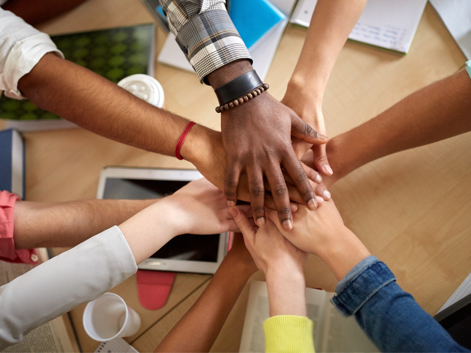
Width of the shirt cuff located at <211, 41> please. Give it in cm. Around 11.1 cm.
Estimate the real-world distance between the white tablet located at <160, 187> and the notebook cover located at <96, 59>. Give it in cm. Around 28.7 cm.
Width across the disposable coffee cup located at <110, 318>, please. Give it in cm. Around 8.4 cm.
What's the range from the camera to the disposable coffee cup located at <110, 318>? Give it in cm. Around 57.8 cm.
